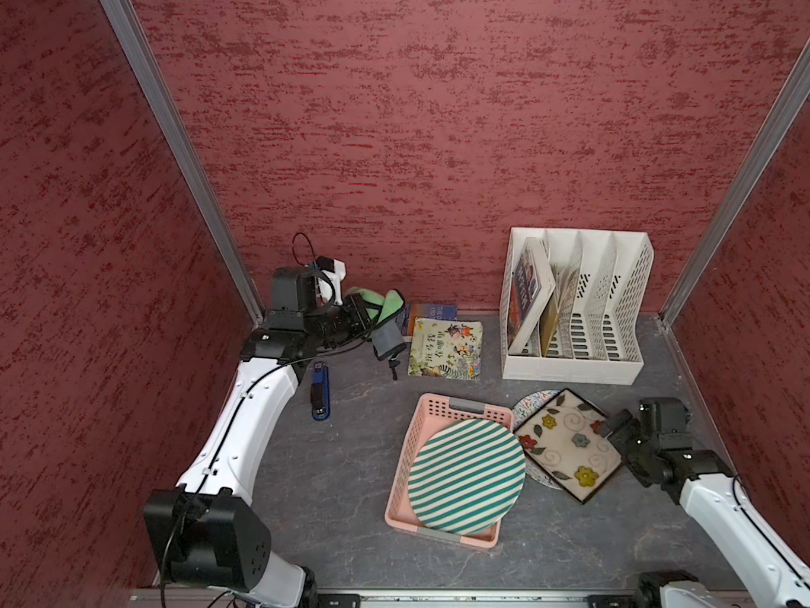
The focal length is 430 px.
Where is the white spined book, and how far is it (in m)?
(534, 285), 0.955 m
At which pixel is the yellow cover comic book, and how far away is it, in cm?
(559, 308), 92.0 cm
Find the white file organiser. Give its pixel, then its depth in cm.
(574, 305), 105.3 cm
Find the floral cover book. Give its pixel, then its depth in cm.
(441, 348), 112.9 cm
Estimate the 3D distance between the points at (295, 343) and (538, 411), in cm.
62.2
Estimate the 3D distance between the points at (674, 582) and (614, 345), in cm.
63.5
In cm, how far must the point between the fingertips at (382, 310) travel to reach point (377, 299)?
2.2
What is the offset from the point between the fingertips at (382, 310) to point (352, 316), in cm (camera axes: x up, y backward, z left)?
-1.9, 9.4, 3.5
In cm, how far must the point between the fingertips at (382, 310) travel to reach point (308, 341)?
22.3
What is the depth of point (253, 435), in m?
0.48
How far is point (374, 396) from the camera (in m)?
1.06
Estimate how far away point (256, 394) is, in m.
0.51
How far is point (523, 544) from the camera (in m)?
0.84
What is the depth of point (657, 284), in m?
1.19
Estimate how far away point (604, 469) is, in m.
0.91
